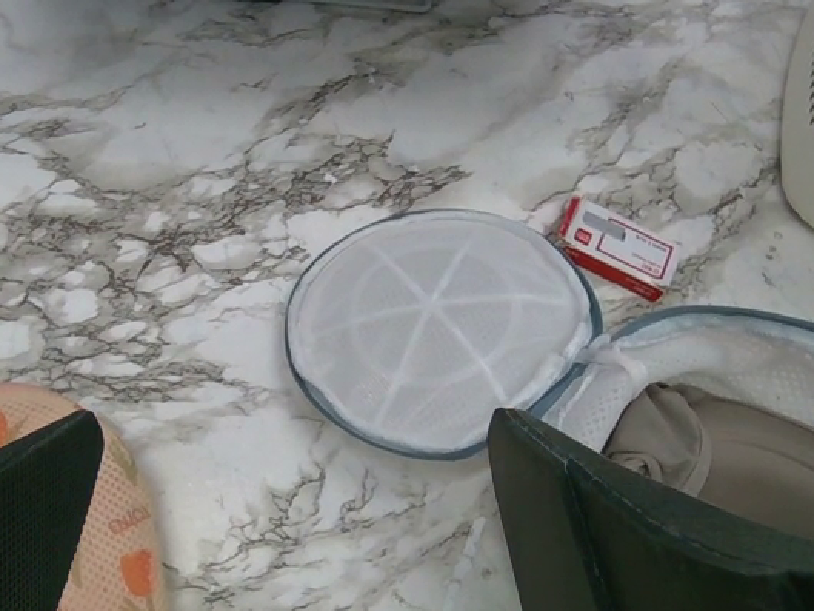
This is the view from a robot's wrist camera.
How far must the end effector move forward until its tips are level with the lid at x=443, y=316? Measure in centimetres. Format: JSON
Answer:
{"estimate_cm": 15.0}
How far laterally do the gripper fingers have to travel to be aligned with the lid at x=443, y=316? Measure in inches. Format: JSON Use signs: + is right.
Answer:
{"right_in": 2.7}
